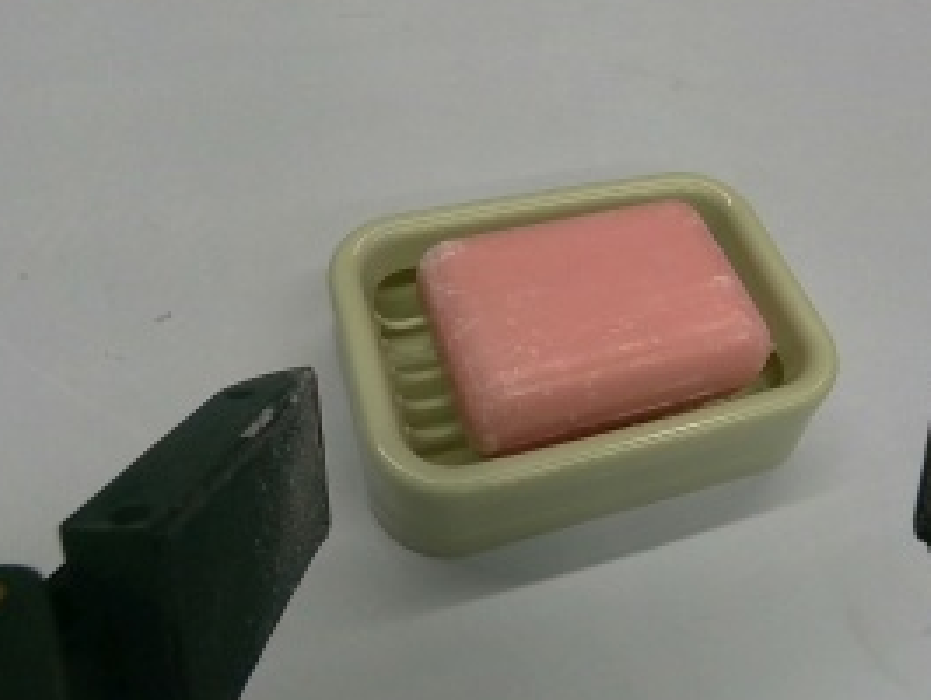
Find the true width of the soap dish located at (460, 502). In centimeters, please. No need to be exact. 12 centimetres.
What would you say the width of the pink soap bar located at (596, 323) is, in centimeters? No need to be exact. 7 centimetres.
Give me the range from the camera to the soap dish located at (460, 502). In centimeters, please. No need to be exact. 17 centimetres.
